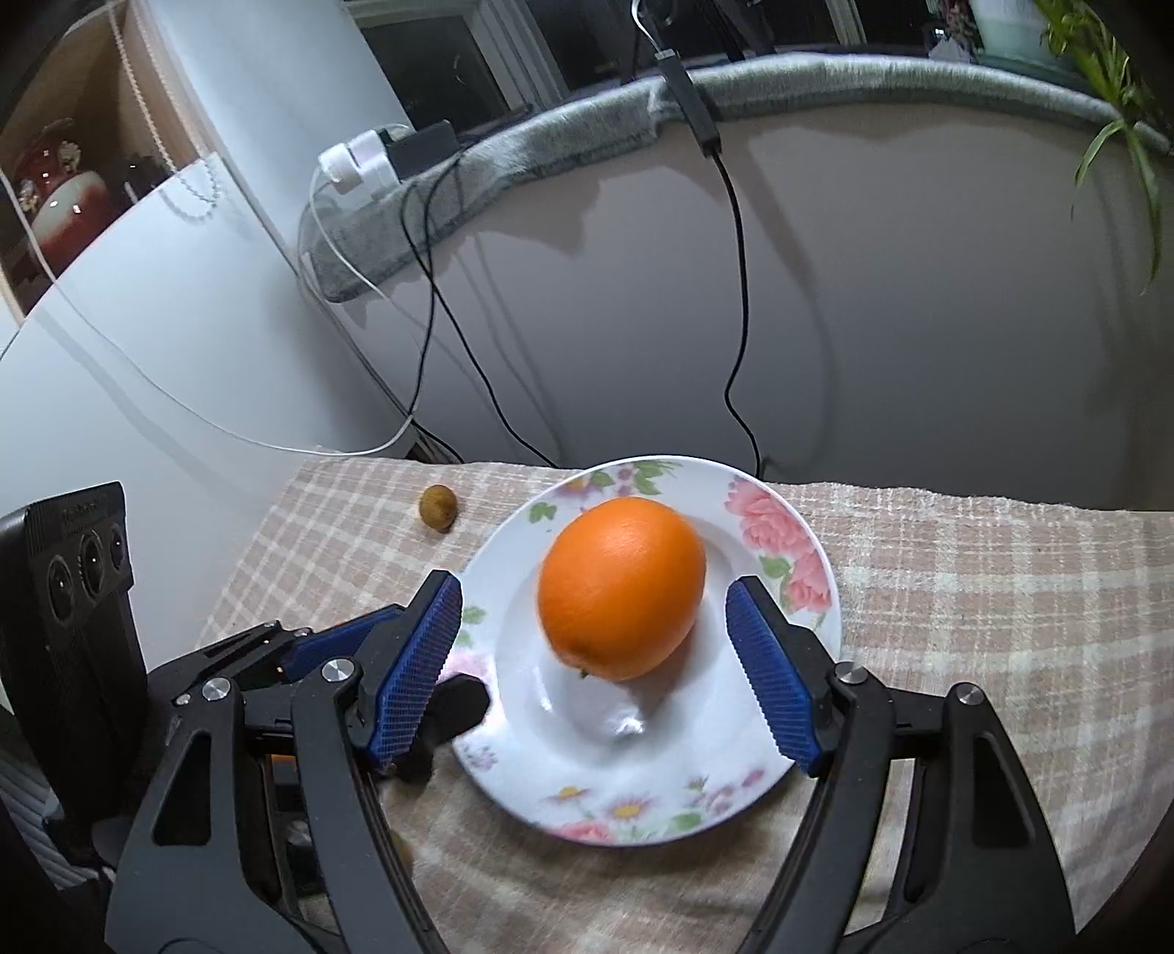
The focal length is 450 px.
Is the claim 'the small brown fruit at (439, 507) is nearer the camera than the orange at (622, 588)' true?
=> no
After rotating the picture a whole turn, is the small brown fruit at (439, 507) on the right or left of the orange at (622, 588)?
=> left
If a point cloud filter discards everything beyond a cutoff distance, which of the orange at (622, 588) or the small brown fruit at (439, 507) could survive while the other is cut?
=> the orange
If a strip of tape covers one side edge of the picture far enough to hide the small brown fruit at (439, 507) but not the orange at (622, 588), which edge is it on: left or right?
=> left
